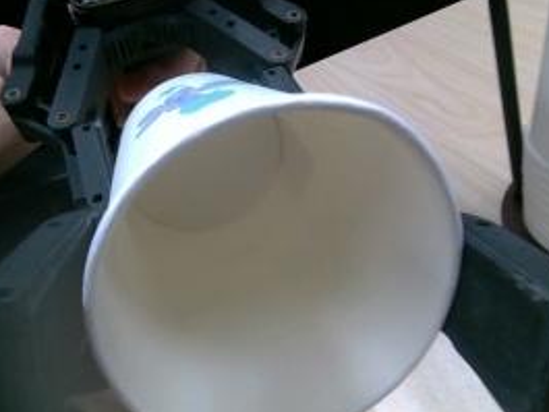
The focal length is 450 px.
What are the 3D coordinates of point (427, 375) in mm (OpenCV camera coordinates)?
(62, 69, 192)

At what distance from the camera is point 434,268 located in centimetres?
8.9

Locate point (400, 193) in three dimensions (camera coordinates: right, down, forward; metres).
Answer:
(0.024, -0.002, 0.091)

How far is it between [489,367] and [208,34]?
0.14 meters

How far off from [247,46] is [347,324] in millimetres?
99

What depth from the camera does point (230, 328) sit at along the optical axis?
109 millimetres

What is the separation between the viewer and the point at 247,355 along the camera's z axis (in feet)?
0.33

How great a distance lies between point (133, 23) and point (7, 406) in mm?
145

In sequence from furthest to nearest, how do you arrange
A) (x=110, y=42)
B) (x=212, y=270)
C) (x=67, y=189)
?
1. (x=67, y=189)
2. (x=110, y=42)
3. (x=212, y=270)

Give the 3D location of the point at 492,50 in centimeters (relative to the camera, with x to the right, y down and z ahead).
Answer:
(17.5, -12.7, 38.9)

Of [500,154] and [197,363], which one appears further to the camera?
[500,154]

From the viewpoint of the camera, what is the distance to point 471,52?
39.7 cm

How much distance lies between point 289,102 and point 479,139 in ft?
0.89

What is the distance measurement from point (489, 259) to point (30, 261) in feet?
0.25

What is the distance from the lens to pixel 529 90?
0.33 m

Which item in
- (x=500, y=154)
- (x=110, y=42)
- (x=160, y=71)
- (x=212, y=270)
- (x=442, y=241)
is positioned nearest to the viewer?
(x=442, y=241)

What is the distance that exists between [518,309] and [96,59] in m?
0.14

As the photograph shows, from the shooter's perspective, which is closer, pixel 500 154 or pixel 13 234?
pixel 500 154

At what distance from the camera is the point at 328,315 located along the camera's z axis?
0.11m

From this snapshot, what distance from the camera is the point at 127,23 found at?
16.5cm

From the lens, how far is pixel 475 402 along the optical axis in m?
0.18

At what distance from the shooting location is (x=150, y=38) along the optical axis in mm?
171

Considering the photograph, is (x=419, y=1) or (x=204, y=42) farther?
(x=419, y=1)
